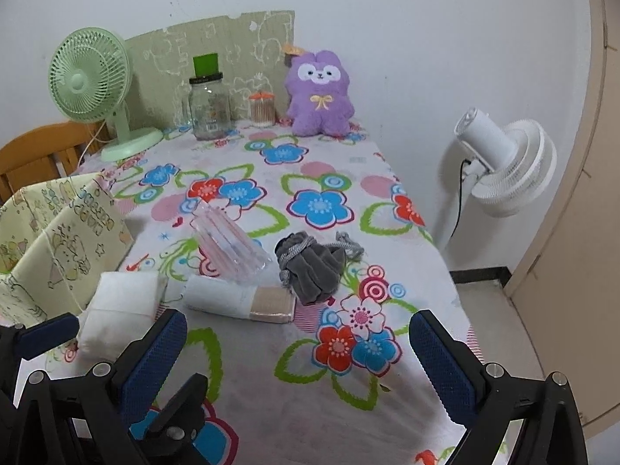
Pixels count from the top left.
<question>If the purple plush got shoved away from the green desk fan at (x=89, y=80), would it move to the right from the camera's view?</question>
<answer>yes</answer>
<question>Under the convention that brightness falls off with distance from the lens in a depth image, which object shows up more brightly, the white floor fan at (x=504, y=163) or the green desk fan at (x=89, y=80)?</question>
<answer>the green desk fan</answer>
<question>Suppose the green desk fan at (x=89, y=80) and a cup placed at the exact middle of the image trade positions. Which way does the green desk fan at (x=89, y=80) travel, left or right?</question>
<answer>right</answer>
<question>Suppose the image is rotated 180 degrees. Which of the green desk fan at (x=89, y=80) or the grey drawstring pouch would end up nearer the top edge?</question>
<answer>the grey drawstring pouch</answer>
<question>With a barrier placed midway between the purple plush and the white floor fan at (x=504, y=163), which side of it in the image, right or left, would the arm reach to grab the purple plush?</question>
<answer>left</answer>
